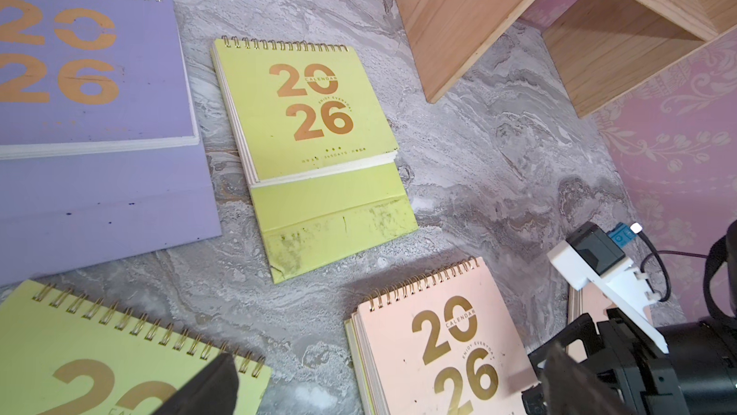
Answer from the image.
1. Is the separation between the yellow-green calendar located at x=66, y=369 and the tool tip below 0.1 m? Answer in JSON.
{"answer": false}
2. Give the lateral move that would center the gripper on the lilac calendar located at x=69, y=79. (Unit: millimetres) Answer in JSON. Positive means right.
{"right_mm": -228}
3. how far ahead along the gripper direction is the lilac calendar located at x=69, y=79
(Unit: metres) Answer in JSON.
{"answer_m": 0.166}
